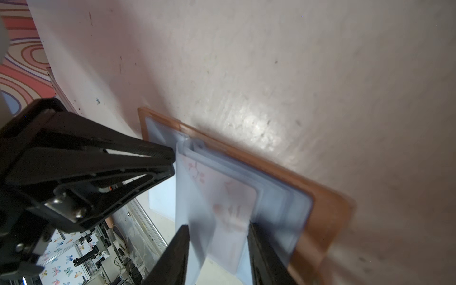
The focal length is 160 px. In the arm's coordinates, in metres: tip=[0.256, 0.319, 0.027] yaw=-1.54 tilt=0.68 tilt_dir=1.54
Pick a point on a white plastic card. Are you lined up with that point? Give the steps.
White plastic card: pixel (229, 197)
Going straight down, the gripper lands at: (234, 217)
Error right in the image ≈ -0.005 m
Error up in the image ≈ 0.013 m
Image right, in the arm's axes = (cos(yaw), sin(yaw)) = (cos(-1.54), sin(-1.54)) = (0.031, -1.000)
Image up, in the arm's axes = (-sin(yaw), cos(yaw)) = (1.000, 0.031)
Move = error right × image right + error up × image up = -0.005 × (0.031, -1.000) + 0.013 × (1.000, 0.031) = (0.013, 0.005) m
New position = tip + move = (0.256, 0.319) + (0.013, 0.005) = (0.269, 0.324) m
Distance to move = √(0.013² + 0.005²) = 0.014 m
Lined up (within 0.02 m)? 0.014 < 0.02, so yes
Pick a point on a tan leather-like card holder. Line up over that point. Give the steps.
Tan leather-like card holder: pixel (328, 222)
Going straight down, the gripper lands at: (234, 217)
Error right in the image ≈ 0.046 m
Error up in the image ≈ 0.027 m (measured in the arm's xy plane; from this camera angle, the point appears below the landing spot)
Image right, in the arm's axes = (cos(yaw), sin(yaw)) = (cos(-1.54), sin(-1.54)) = (0.031, -1.000)
Image up, in the arm's axes = (-sin(yaw), cos(yaw)) = (1.000, 0.031)
Move = error right × image right + error up × image up = 0.046 × (0.031, -1.000) + 0.027 × (1.000, 0.031) = (0.028, -0.045) m
New position = tip + move = (0.256, 0.319) + (0.028, -0.045) = (0.284, 0.274) m
Distance to move = √(0.028² + (-0.045)²) = 0.053 m
Lined up already (within 0.02 m)? 0.053 ≥ 0.02, so no
